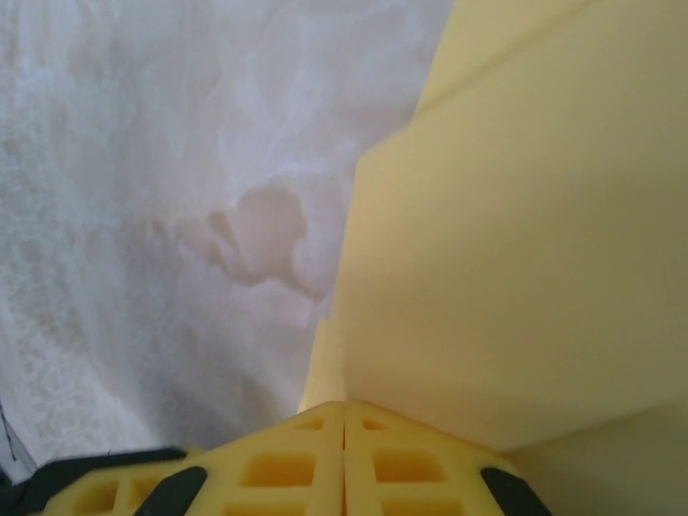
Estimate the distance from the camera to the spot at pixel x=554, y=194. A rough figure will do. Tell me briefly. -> Somewhere near 61 mm.
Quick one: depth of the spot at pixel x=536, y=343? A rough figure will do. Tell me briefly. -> Close to 67 mm.
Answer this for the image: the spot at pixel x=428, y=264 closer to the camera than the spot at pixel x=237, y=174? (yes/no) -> Yes
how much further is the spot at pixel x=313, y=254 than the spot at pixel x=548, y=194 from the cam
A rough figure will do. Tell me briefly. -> Something like 34 mm.
